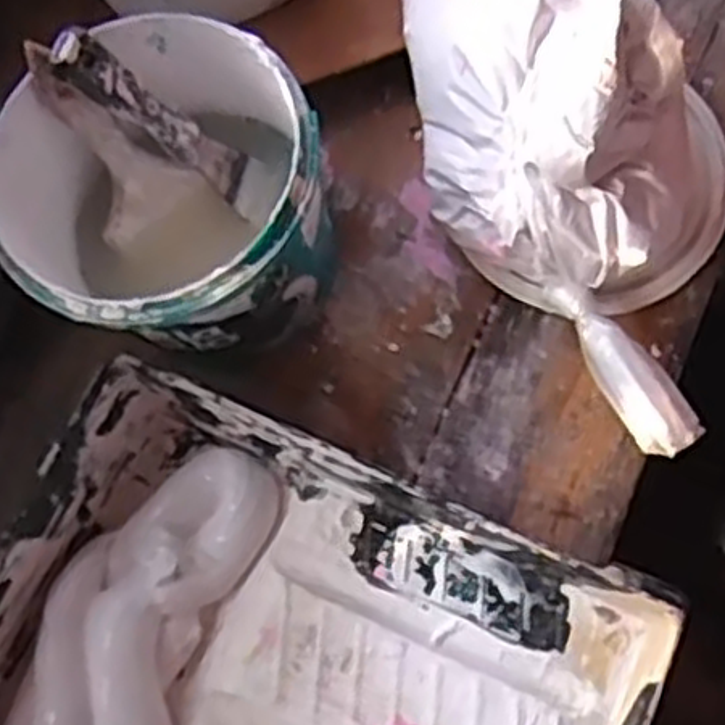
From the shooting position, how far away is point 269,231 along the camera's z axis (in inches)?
20.53

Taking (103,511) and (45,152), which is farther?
(103,511)

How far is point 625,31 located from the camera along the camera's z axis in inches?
20.51

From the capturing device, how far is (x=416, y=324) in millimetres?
661

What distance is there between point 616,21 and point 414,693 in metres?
0.375

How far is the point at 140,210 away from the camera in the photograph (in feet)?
2.070

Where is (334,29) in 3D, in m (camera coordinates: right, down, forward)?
(-0.020, -0.227, 0.695)

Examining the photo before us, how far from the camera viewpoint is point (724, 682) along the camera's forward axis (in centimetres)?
132.6

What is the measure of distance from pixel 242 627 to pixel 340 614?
0.188 ft

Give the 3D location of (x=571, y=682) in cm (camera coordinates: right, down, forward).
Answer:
(11.5, 17.1, 59.3)

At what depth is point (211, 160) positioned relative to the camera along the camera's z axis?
2.011 feet

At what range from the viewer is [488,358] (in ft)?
2.133

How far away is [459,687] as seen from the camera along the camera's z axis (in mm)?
598

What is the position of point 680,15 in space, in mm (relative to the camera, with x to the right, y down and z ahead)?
(224, -243, 695)

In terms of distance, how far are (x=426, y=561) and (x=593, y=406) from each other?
134 millimetres

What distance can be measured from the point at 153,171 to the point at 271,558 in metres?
0.233

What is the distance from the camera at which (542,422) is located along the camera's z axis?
0.636 meters

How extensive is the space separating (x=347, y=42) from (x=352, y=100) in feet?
0.129

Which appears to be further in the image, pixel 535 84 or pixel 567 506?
pixel 567 506

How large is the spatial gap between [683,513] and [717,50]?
781 mm

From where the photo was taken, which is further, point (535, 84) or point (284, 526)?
point (284, 526)
